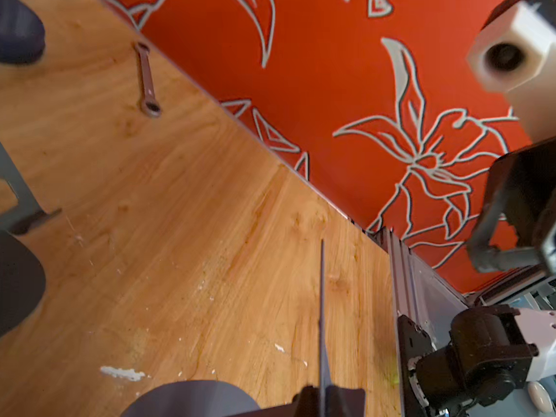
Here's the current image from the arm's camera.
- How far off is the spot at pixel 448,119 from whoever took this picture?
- approx. 53.8 cm
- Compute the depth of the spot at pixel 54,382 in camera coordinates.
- approx. 21.5 cm
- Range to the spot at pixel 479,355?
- approx. 34.3 cm
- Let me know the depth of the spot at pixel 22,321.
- approx. 22.5 cm
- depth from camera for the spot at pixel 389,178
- approx. 62.0 cm
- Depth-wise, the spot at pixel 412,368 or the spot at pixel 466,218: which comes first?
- the spot at pixel 412,368
